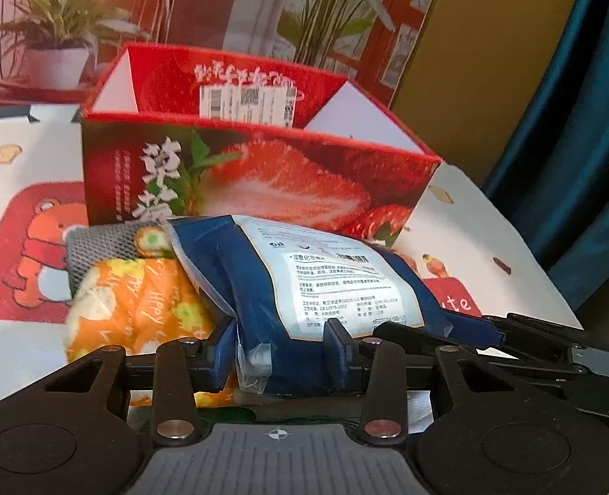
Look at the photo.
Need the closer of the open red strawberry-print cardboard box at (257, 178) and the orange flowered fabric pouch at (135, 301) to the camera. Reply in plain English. Of the open red strawberry-print cardboard box at (257, 178) and the orange flowered fabric pouch at (135, 301), the one in front from the camera's view is the orange flowered fabric pouch.
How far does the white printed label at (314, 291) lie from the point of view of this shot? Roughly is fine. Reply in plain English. The scene depth at the white printed label at (314, 291) is 147 mm.
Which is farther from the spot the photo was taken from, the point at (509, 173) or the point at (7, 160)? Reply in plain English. Checking the point at (509, 173) against the point at (7, 160), the farther from the camera turns out to be the point at (509, 173).
